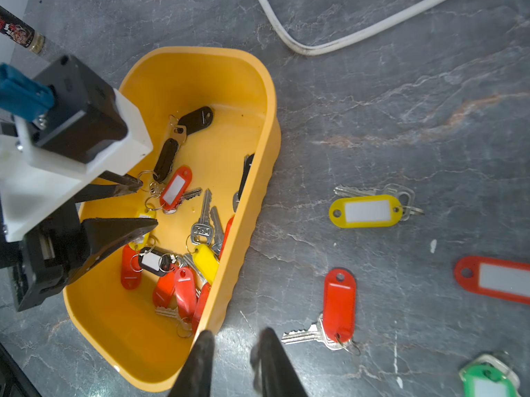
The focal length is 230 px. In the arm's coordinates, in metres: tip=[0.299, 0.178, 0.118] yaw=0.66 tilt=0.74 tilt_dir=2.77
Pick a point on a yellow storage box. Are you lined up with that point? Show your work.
Yellow storage box: at (179, 79)
Going straight down, the gripper lands at: (295, 287)
Error right in the picture ≈ -0.099 m
Error up in the picture ≈ 0.181 m
Picture right, in the arm's axes = (cos(yaw), sin(yaw)) = (cos(0.66), sin(0.66)) = (0.790, 0.613)
Picture up, in the arm's axes = (-sin(yaw), cos(yaw)) = (-0.613, 0.790)
Move = error right × picture right + error up × picture up = -0.099 × (0.790, 0.613) + 0.181 × (-0.613, 0.790) = (-0.189, 0.082) m
Target = tip + move = (0.299, 0.178) + (-0.189, 0.082) = (0.110, 0.260) m
Length of the move = √((-0.189)² + 0.082²) = 0.206 m
Lined up (within 0.02 m)? 0.206 ≥ 0.02, so no
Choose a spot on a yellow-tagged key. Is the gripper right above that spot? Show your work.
Yellow-tagged key: at (376, 210)
Going straight down, the gripper lands at: (295, 287)
Error right in the picture ≈ 0.063 m
Error up in the picture ≈ 0.058 m
Picture right, in the arm's axes = (cos(yaw), sin(yaw)) = (cos(0.66), sin(0.66)) = (0.790, 0.613)
Picture up, in the arm's axes = (-sin(yaw), cos(yaw)) = (-0.613, 0.790)
Move = error right × picture right + error up × picture up = 0.063 × (0.790, 0.613) + 0.058 × (-0.613, 0.790) = (0.014, 0.084) m
Target = tip + move = (0.299, 0.178) + (0.014, 0.084) = (0.313, 0.262) m
Length of the move = √(0.014² + 0.084²) = 0.085 m
Lined up (within 0.02 m)? 0.085 ≥ 0.02, so no
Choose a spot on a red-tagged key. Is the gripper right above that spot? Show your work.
Red-tagged key: at (339, 281)
Going straight down, the gripper lands at: (295, 287)
Error right in the picture ≈ 0.035 m
Error up in the picture ≈ 0.007 m
Picture right, in the arm's axes = (cos(yaw), sin(yaw)) = (cos(0.66), sin(0.66)) = (0.790, 0.613)
Picture up, in the arm's axes = (-sin(yaw), cos(yaw)) = (-0.613, 0.790)
Move = error right × picture right + error up × picture up = 0.035 × (0.790, 0.613) + 0.007 × (-0.613, 0.790) = (0.023, 0.027) m
Target = tip + move = (0.299, 0.178) + (0.023, 0.027) = (0.322, 0.205) m
Length of the move = √(0.023² + 0.027²) = 0.035 m
Lined up (within 0.02 m)? 0.035 ≥ 0.02, so no
